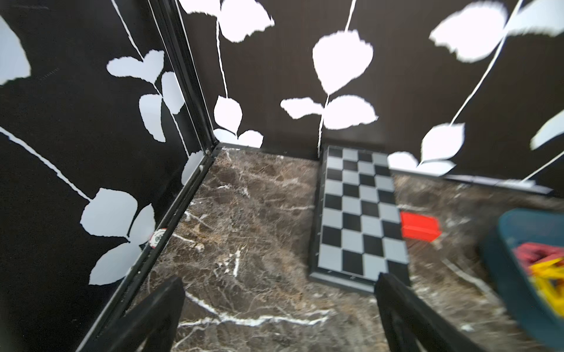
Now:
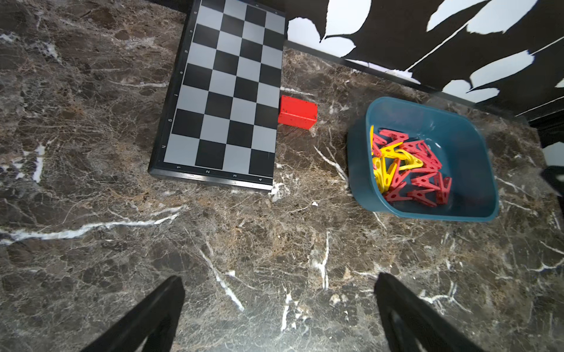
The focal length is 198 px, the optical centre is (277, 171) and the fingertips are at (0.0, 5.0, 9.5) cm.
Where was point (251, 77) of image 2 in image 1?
[372, 199]
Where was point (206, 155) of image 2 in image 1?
[348, 262]
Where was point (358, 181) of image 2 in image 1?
[520, 304]
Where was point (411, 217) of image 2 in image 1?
out of view
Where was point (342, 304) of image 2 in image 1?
out of view
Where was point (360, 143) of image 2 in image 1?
[501, 258]
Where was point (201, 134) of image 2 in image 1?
[342, 244]
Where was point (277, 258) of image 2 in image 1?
out of view
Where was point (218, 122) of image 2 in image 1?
[353, 235]
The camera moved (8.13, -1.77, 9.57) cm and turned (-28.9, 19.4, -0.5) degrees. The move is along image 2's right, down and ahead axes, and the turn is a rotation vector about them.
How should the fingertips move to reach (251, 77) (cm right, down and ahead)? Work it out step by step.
Match in image 1: (372, 199)
Lens distortion: small
Without the rotation = (372, 199) rotated by (28.9, -19.4, 0.5) degrees = (301, 97)
Disparity in x = 301 - 251 = 50 px
Pixels from centre = 301 - 277 = 24 px
Depth = (focal length * move right - pixels from centre * move ahead) / disparity = (198 * 8.13 - 24 * 9.57) / 50 = (1609.74 - 229.68) / 50 = 1380.06 / 50 = 27.6 cm
Right of the camera ≈ -3.5 cm
Down from the camera ≈ -12.2 cm
From the fingertips = (right, down, depth) - fingertips = (-3.5, -12.2, 27.6) - (0.0, 5.0, 9.5) = (-3.5, -17.2, 18.1) cm
Would the fingertips close on that exact spot? no
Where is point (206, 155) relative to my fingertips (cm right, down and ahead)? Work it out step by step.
Match in image 1: (348, 262)
Lens distortion: small
Without the rotation = (348, 262) rotated by (28.9, -19.4, 0.5) degrees = (274, 154)
Disparity in x = 274 - 206 = 68 px
Pixels from centre = 274 - 277 = -3 px
Depth = (focal length * move right - pixels from centre * move ahead) / disparity = (198 * 8.13 - (-3) * 9.57) / 68 = (1609.74 - (-28.71)) / 68 = 1638.45 / 68 = 24.1 cm
Right of the camera ≈ -8.6 cm
Down from the camera ≈ -1.8 cm
From the fingertips = (right, down, depth) - fingertips = (-8.6, -1.8, 24.1) - (0.0, 5.0, 9.5) = (-8.6, -6.8, 14.6) cm
Would the fingertips close on that exact spot? no
